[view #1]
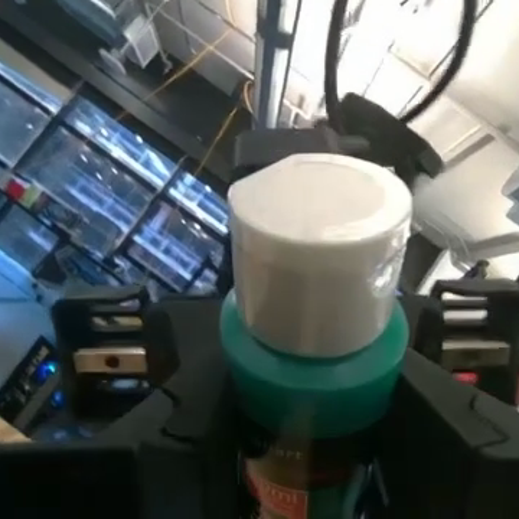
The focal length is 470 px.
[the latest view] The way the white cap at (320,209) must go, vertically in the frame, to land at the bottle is down.
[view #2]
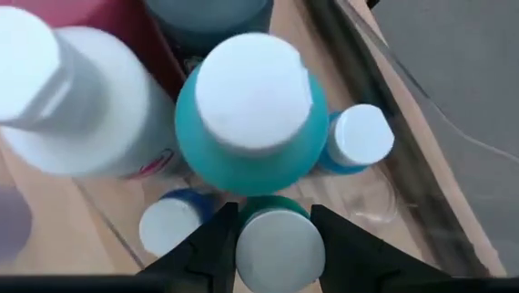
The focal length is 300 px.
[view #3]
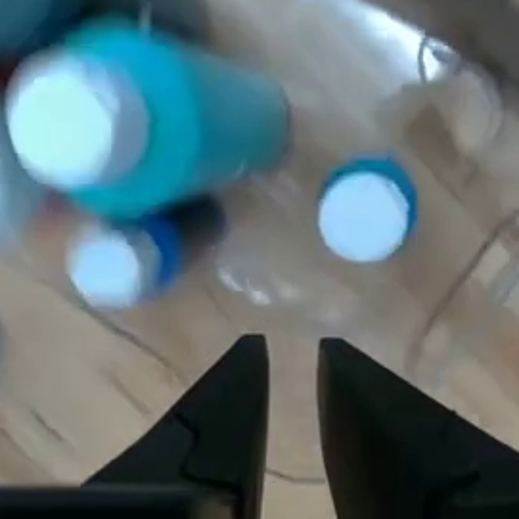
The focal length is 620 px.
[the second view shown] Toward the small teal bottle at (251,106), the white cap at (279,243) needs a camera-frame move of 0.8cm left, 3.4cm up and 2.0cm back.
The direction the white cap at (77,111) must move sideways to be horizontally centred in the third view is right.
